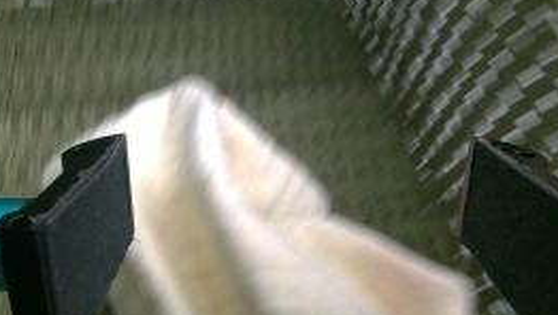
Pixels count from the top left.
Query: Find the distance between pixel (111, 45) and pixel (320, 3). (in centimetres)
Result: 13.4
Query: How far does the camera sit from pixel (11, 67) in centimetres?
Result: 24.0
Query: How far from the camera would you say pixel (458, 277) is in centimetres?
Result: 21.4
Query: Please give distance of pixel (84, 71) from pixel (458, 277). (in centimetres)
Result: 21.5
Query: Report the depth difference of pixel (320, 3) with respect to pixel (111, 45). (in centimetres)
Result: 4.1
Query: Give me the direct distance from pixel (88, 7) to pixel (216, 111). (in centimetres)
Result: 11.4
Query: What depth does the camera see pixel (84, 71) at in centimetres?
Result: 24.5
